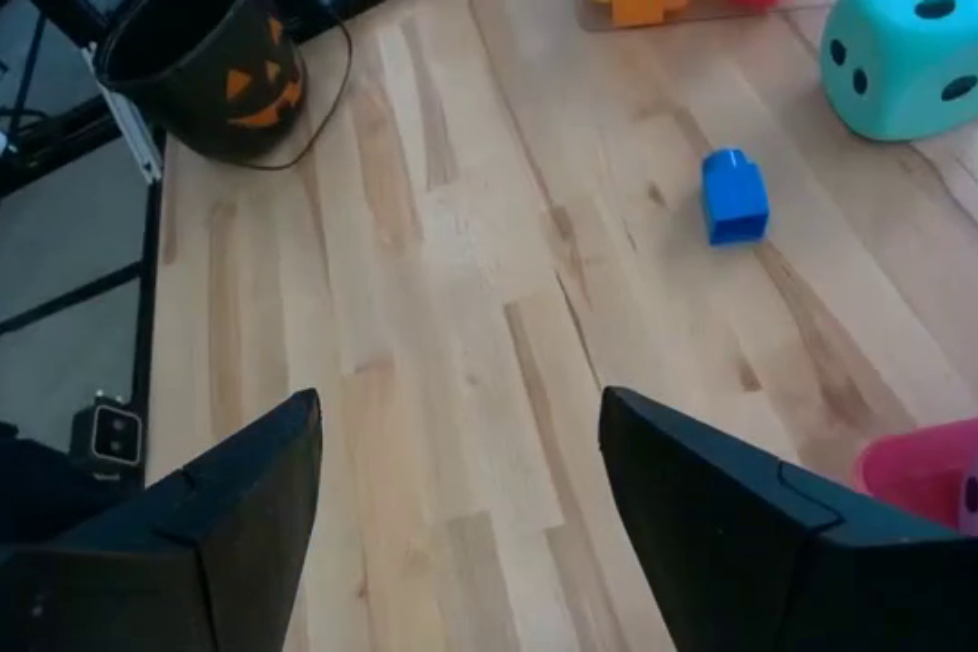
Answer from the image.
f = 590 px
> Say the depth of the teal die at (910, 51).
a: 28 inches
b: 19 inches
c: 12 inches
c
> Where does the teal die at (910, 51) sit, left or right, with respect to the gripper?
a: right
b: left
a
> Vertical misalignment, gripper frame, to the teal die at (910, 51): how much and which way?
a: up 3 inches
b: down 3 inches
a
